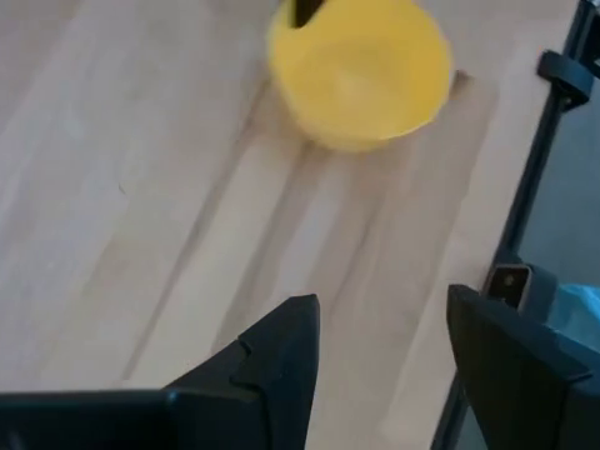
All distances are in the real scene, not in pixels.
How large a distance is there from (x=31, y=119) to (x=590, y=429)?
0.347 m

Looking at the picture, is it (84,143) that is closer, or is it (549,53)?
(84,143)

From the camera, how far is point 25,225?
0.288 meters

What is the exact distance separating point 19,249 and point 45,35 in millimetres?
152

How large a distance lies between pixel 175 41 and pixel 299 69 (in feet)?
0.331

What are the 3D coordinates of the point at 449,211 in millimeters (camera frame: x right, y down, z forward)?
(125, -11, 328)

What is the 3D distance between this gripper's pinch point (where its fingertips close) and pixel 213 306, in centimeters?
21.0

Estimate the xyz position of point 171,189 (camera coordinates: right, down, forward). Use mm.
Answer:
(-91, -26, 303)

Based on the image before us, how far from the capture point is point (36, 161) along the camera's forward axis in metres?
0.294

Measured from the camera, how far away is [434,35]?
0.912ft

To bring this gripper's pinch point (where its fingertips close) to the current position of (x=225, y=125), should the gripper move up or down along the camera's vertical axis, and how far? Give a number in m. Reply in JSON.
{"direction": "up", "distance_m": 0.095}

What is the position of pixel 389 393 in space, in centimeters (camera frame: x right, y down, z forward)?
(6.9, 12.9, 30.4)

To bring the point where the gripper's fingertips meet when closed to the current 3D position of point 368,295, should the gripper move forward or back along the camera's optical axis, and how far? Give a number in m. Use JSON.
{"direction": "forward", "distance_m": 0.203}

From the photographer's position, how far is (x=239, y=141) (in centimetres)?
31.3

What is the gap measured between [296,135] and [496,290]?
7.83 inches

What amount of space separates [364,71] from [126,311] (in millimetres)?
242

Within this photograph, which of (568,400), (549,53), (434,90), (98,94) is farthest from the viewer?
(549,53)

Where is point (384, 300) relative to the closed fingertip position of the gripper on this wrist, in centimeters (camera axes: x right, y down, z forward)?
(4.5, 3.9, 20.5)

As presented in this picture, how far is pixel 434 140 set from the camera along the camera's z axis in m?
0.334

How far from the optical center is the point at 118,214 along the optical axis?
11.67 inches

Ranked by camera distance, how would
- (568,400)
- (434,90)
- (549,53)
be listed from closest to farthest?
(568,400) < (434,90) < (549,53)

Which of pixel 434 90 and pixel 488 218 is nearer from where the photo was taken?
pixel 434 90

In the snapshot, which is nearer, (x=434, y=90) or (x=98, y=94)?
(x=434, y=90)

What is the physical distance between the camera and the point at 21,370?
277 millimetres

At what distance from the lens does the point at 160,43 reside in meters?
0.315

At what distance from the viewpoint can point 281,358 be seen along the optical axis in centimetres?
6.9

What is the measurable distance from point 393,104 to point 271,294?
0.546ft
